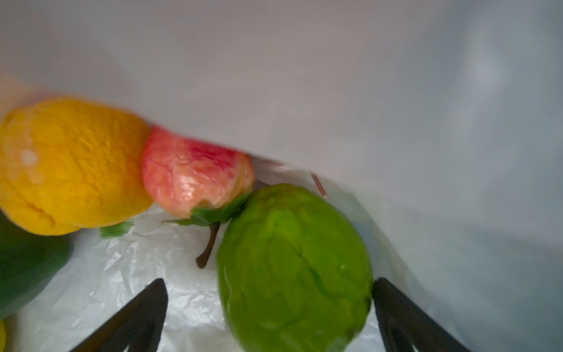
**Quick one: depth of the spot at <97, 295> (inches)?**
4.9

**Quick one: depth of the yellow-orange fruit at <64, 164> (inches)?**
3.1

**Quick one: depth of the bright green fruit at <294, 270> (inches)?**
3.3

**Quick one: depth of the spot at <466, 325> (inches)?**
6.1

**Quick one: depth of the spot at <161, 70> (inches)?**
5.5

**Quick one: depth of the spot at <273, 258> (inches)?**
3.4

